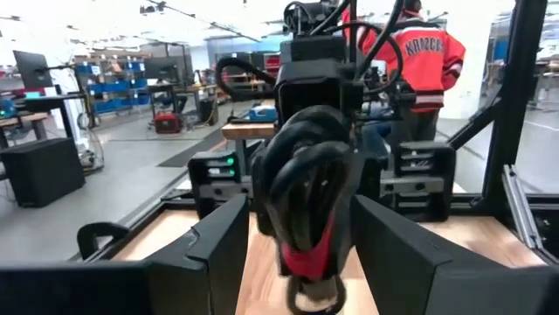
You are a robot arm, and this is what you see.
pixel column 56, row 94 depth from viewpoint:
3.65m
pixel column 182, row 44 depth from viewpoint:
5.24m
pixel column 124, row 248 depth from viewpoint:
0.55m
pixel column 547, row 173 depth from viewpoint:
2.66m
pixel column 348, row 276 depth from viewpoint:
0.44m
pixel column 511, row 45 depth from viewpoint:
0.49m
